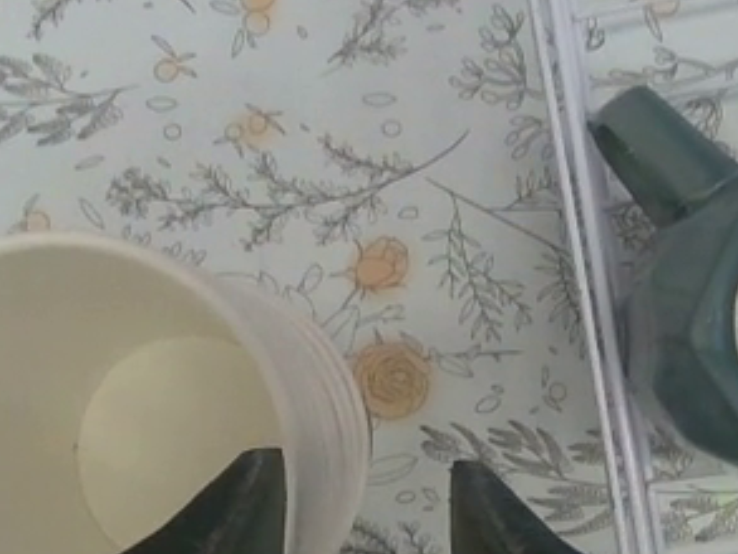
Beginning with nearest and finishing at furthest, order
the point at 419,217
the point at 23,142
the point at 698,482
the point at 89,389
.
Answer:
the point at 89,389 → the point at 698,482 → the point at 419,217 → the point at 23,142

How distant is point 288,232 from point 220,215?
2.6cm

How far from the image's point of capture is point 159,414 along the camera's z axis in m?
0.247

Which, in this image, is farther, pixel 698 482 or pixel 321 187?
pixel 321 187

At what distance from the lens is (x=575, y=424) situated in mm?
326

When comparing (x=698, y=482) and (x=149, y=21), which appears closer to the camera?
(x=698, y=482)

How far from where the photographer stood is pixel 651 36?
0.338m

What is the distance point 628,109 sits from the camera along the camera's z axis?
0.258 metres

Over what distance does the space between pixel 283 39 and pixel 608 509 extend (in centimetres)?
19.8

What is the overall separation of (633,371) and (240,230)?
15.9cm

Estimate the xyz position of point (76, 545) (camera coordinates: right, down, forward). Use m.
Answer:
(-0.070, 0.064, 0.231)

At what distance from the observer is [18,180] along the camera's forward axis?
1.214 feet

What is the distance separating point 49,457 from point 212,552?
14.5cm

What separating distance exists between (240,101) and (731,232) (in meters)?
0.205

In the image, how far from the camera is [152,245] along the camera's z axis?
358 mm

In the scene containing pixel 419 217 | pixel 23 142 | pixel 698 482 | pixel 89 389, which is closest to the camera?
pixel 89 389

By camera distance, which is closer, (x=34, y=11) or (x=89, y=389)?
(x=89, y=389)

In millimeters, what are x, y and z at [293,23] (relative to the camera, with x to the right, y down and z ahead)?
(-27, -89, 359)

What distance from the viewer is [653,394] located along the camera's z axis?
0.757 ft

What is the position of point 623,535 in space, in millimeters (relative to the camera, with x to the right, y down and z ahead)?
(83, 84, 316)

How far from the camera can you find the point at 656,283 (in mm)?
225

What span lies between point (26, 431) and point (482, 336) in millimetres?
164

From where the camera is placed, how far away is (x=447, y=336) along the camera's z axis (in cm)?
33.7
